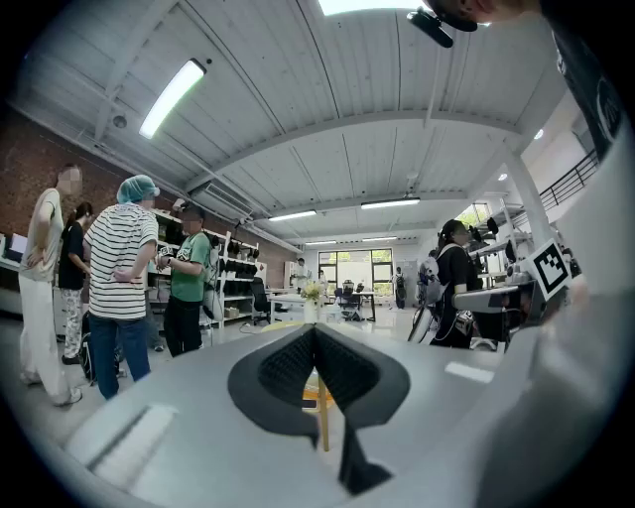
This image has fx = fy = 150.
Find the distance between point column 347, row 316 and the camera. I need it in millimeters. Roughly 4003 mm
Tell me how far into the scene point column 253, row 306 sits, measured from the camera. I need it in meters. Roughly 3.570 m
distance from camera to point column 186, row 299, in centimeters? Roughly 105.8 cm
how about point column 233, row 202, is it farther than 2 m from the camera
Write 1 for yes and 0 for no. 1
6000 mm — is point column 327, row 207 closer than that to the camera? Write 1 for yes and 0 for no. 1
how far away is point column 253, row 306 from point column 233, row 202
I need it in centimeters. Roughly 255.5 cm
